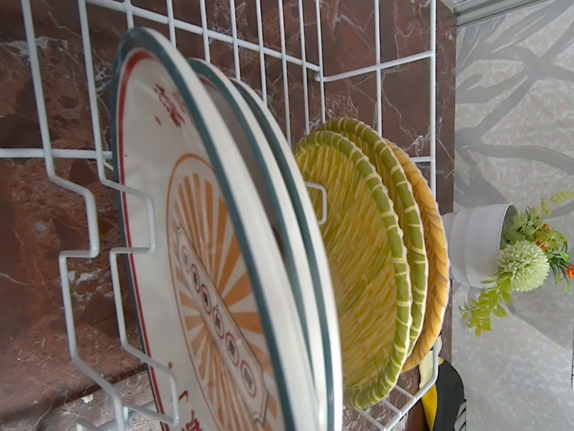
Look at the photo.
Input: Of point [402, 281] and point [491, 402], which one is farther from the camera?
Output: point [491, 402]
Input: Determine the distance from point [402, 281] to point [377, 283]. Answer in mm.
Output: 35 millimetres
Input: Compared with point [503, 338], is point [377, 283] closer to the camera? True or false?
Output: true
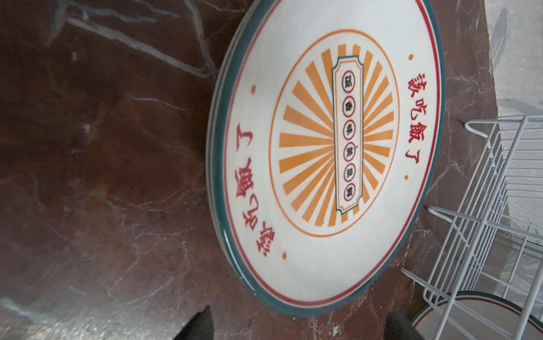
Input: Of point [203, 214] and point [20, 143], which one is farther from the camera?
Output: point [203, 214]
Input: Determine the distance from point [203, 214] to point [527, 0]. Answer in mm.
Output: 416 millimetres
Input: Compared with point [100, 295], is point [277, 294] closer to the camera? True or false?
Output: false
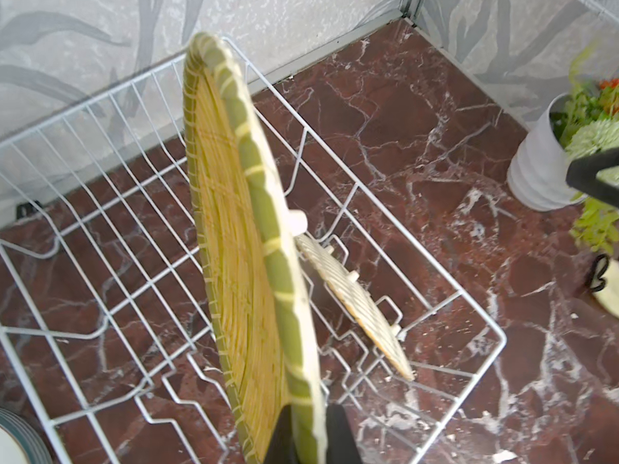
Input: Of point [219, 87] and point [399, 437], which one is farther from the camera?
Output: point [399, 437]
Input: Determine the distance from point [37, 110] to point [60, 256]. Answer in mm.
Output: 158 millimetres
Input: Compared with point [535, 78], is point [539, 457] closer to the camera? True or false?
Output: true
